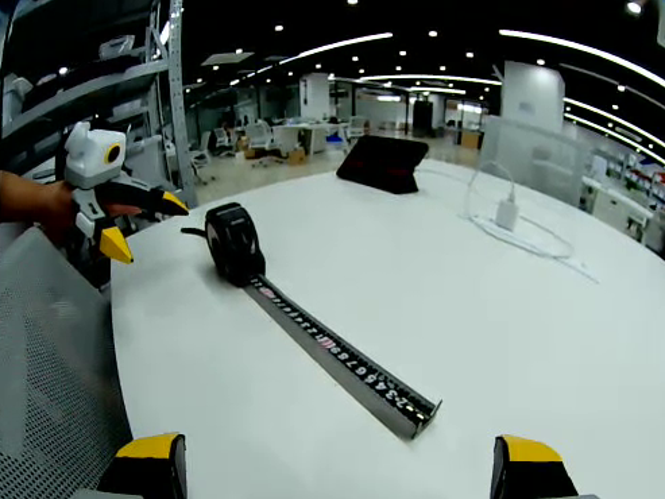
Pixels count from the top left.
I'd like the distance from the camera to the surface at 534,390. (Unit: millimetres) Just the number. 162
Need depth of the surface at 227,323 from the camera. (Unit: millimetres) Just the number. 245
The surface at 310,104 vs the surface at 209,484: is the first one farther from the camera? Write 1 for yes and 0 for no. 1
Of the surface at 229,225 and the surface at 197,126, is the latter farther from the camera? Write 1 for yes and 0 for no. 1
